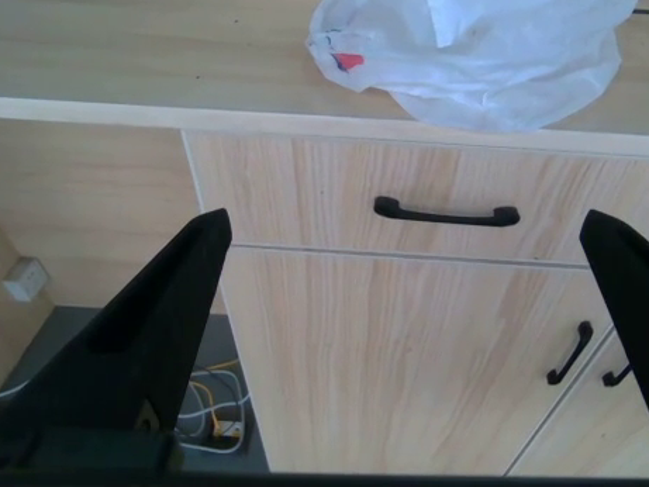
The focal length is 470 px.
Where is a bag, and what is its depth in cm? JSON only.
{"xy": [490, 44], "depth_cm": 29.3}
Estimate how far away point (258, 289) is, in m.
0.487
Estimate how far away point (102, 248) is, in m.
1.091
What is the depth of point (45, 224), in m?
1.036
